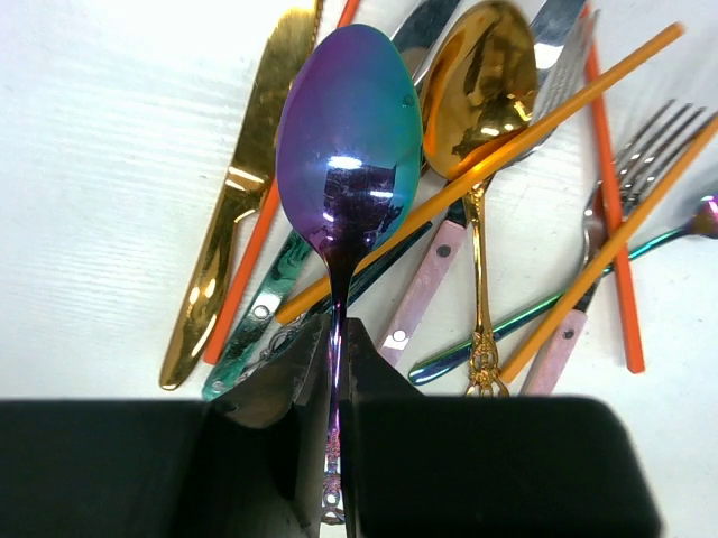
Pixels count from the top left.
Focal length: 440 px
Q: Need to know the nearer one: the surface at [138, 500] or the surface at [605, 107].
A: It looks like the surface at [138, 500] is nearer.
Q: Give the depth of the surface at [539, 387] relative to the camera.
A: The surface at [539, 387] sits about 23cm away.
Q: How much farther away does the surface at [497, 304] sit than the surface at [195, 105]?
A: Just about 4cm.
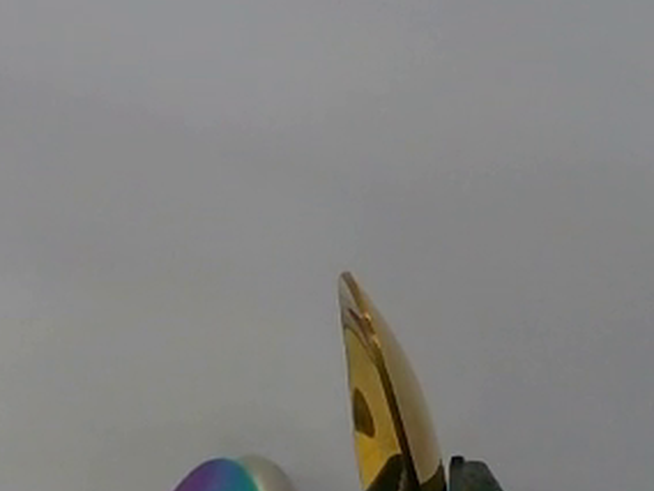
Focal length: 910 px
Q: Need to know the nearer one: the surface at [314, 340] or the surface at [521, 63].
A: It looks like the surface at [521, 63] is nearer.
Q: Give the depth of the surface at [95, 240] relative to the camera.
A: The surface at [95, 240] sits about 29cm away.
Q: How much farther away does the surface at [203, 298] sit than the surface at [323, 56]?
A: Just about 5cm.
